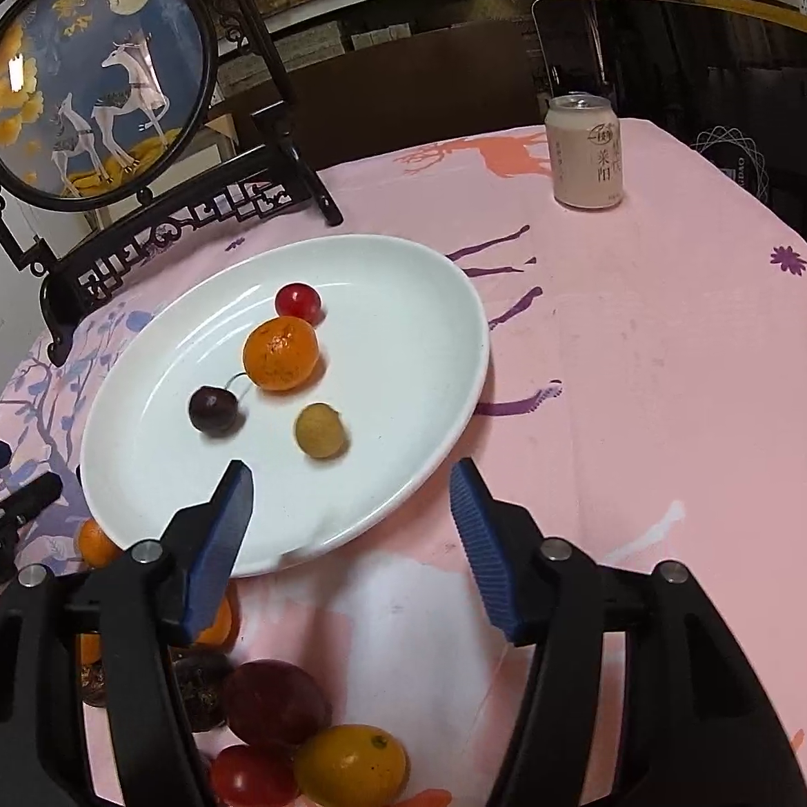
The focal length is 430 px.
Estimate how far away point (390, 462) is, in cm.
19.1
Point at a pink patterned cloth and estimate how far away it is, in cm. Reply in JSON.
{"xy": [691, 394], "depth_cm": 15.7}
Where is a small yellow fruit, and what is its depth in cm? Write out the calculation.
Location: (319, 434)
Edges: (310, 405), (327, 457)
Span in pixels = sqrt((327 - 310)^2 + (457 - 405)^2) = 55 px
Real span ≈ 2.6 cm
Depth = focal length * real span / span in pixels = 430 * 2.6 / 55 = 20.3 cm
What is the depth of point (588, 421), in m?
0.174
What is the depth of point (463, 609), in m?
0.138
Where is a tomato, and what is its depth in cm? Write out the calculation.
Location: (300, 301)
Edges: (276, 295), (321, 308)
Span in pixels = sqrt((321 - 276)^2 + (308 - 295)^2) = 47 px
Real span ≈ 3.1 cm
Depth = focal length * real span / span in pixels = 430 * 3.1 / 47 = 28.4 cm
